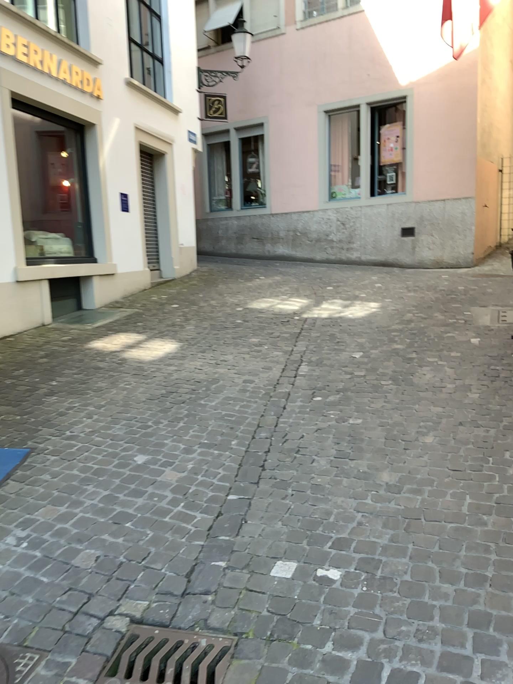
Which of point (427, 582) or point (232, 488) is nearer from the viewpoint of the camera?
point (427, 582)

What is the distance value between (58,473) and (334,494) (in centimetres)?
147

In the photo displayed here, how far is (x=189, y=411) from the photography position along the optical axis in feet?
13.0

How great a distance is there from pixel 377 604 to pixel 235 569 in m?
0.58

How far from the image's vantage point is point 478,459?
2953mm

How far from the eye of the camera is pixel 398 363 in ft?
15.6

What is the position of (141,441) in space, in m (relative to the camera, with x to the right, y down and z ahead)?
(-0.71, 0.61, 3.48)

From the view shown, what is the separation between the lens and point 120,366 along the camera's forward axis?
499 cm

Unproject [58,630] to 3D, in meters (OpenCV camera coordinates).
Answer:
(-0.69, 1.01, 1.98)

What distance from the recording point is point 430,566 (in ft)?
7.04

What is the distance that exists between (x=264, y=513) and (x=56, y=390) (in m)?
2.35

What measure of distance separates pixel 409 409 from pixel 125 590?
223 cm

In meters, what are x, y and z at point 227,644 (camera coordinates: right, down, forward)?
(-0.10, 1.01, 1.89)

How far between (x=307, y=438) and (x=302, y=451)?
0.19 metres

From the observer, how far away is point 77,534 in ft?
8.26

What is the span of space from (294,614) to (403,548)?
558mm

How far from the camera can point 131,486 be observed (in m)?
2.93

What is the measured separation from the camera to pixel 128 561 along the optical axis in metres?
2.34

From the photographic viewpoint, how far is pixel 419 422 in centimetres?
351
